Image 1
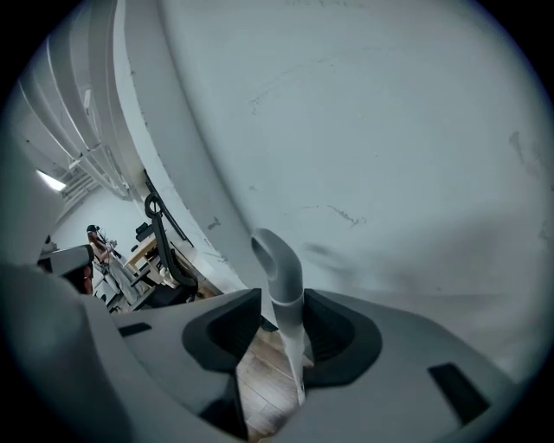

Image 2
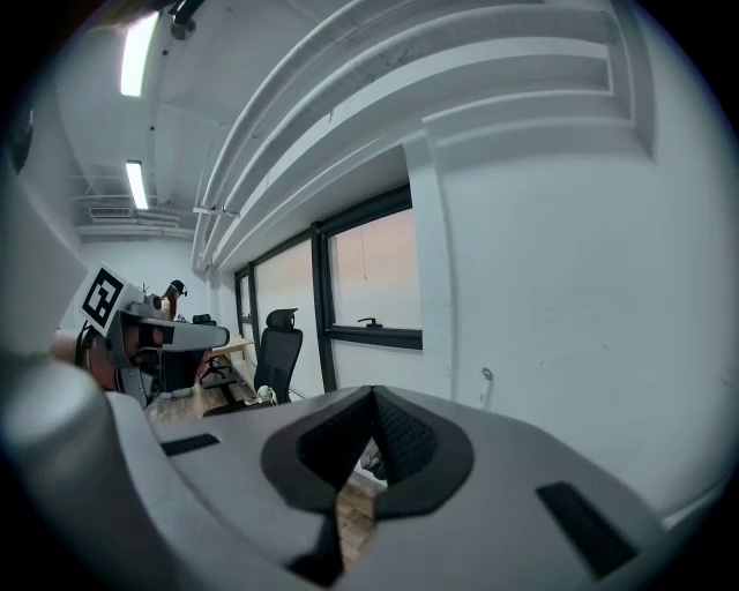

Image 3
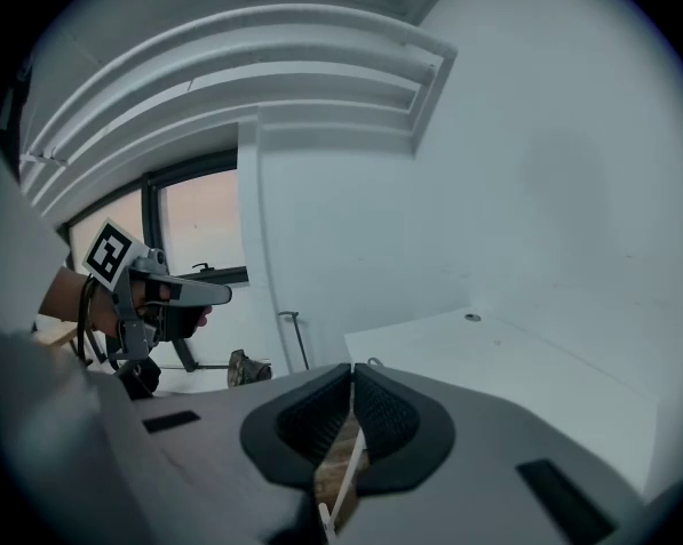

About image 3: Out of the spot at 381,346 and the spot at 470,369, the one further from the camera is the spot at 381,346.
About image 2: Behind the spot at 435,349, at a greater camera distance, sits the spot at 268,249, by 1376mm.
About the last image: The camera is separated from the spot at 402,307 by 1168mm.
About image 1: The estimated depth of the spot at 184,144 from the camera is 89mm.
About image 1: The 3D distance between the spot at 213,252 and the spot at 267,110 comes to 144mm.
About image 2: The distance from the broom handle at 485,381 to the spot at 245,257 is 2991mm.
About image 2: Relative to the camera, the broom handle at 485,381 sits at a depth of 533mm.
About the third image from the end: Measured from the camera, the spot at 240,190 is 117mm away.
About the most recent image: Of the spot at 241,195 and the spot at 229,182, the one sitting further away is the spot at 229,182.
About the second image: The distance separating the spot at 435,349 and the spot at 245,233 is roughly 2392mm.
